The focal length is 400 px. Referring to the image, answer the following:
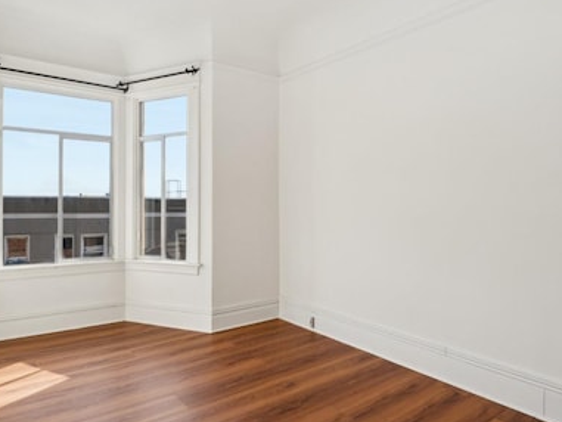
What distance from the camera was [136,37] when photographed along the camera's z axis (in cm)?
436

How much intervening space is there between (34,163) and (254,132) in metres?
2.39

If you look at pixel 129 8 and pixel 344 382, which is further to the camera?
pixel 129 8

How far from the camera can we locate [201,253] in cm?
424

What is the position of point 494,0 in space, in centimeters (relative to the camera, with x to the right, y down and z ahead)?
(149, -148, 282)

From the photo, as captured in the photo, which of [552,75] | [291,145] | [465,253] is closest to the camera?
[552,75]

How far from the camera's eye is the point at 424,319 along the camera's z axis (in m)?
3.29

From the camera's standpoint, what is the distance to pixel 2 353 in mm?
3539

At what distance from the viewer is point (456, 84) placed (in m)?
3.05

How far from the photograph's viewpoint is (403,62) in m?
3.40

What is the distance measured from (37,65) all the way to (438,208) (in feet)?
13.7

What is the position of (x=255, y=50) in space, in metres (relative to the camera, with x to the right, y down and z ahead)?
(-0.29, -1.80, 4.40)

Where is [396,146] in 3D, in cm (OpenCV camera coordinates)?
(99, -56, 349)

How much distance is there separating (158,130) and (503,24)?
11.3 ft

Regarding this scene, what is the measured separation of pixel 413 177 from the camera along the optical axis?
11.0ft

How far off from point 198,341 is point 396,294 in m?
1.94

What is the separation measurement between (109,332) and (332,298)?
2362mm

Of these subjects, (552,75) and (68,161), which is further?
(68,161)

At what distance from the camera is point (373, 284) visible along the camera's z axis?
369 centimetres

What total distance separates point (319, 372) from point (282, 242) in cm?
171

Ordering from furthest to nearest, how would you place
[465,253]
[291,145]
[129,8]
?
[291,145] > [129,8] > [465,253]

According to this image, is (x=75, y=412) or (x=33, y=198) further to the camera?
(x=33, y=198)

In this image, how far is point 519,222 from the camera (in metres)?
2.74
